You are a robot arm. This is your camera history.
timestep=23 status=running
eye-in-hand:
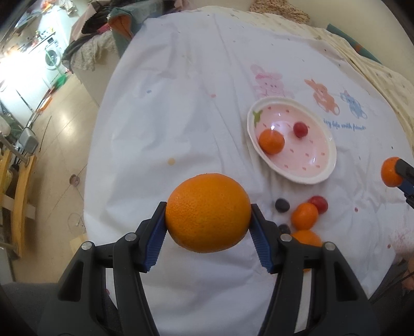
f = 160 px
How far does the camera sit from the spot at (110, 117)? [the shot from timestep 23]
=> 26 centimeters.
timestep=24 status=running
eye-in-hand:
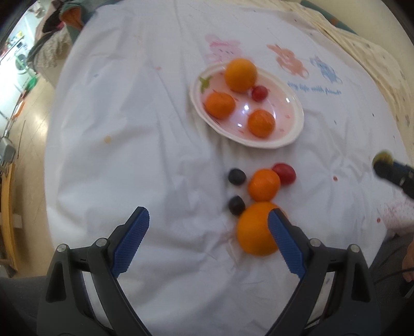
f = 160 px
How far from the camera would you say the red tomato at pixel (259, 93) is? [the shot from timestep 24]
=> Approximately 25 centimeters.
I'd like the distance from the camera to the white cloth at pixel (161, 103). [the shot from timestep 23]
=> Roughly 27 centimeters from the viewpoint.
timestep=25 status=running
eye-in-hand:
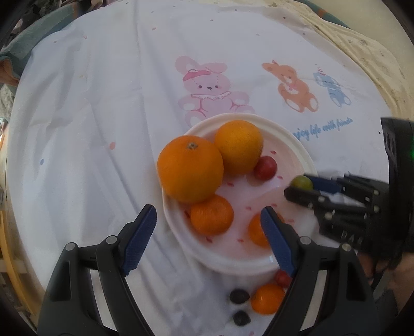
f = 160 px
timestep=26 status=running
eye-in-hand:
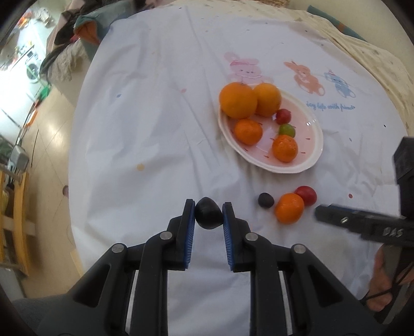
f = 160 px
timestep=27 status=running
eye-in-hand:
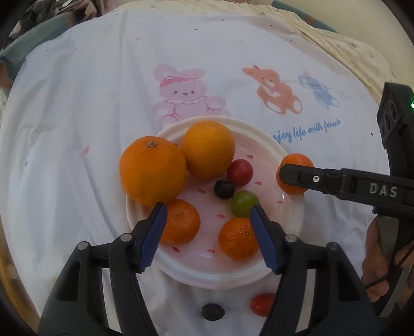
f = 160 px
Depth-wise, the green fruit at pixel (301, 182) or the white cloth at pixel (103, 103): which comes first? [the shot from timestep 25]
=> The green fruit is the nearer one.
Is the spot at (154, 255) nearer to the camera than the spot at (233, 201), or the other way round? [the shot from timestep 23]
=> The spot at (154, 255), by the look of it.
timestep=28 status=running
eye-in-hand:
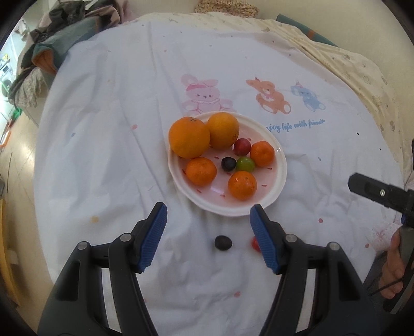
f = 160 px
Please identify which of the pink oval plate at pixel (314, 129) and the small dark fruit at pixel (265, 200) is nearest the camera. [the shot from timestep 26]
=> Looks like the small dark fruit.
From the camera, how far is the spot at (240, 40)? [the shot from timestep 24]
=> Depth: 32 centimeters.
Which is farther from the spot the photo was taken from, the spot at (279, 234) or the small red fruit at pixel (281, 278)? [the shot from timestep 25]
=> Farther: the small red fruit at pixel (281, 278)
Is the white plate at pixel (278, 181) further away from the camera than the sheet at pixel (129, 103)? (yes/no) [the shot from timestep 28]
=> No.
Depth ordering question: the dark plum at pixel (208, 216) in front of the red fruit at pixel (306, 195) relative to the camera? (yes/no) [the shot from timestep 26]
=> Yes.
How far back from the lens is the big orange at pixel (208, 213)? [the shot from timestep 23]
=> The depth is 9 centimeters.
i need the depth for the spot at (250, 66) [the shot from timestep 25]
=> 25 centimeters.
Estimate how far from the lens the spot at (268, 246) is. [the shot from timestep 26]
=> I'd say 7 centimeters.
